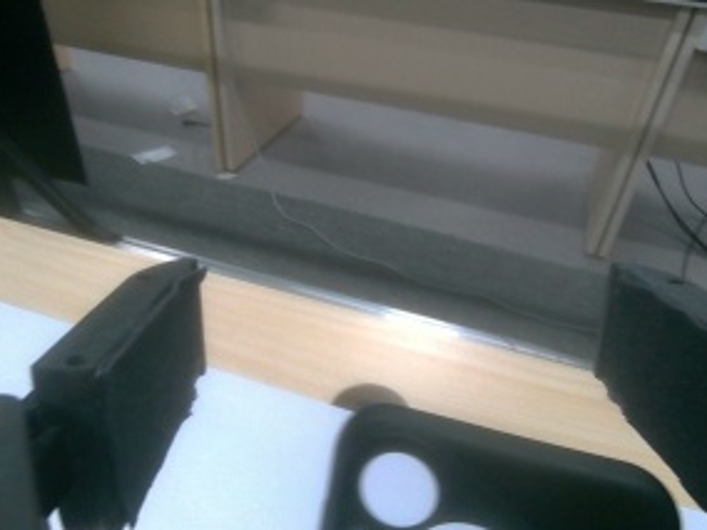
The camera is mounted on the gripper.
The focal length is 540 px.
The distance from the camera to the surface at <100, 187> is 1.72 metres.
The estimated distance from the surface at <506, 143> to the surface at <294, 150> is 0.84 metres.
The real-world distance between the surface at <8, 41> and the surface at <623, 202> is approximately 1.56 metres.
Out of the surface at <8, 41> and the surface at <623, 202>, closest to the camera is the surface at <8, 41>.
